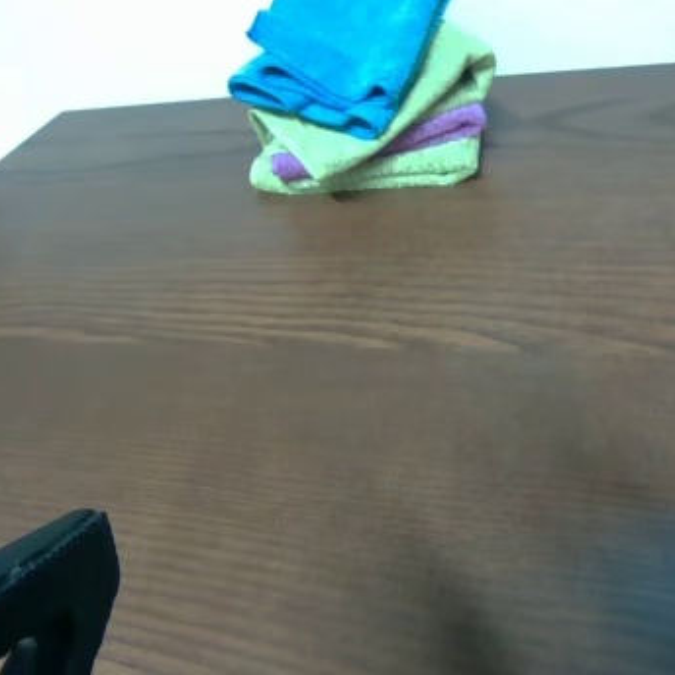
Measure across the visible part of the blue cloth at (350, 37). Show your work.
True size ≈ 11.3 cm
Edges: (271, 8), (420, 63)
Size in pixels = sqrt((420 - 271)^2 + (63 - 8)^2) = 159 px
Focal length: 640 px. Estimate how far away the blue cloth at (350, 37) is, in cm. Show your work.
Distance from the camera = focal length * true size / size in pixels = 640 * 11.3 / 159 = 45.5 cm
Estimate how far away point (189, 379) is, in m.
0.343
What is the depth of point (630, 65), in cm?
55.5
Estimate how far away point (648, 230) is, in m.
0.378
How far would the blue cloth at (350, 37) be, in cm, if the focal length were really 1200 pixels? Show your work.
Distance from the camera = focal length * true size / size in pixels = 1200 * 11.3 / 159 = 85.3 cm
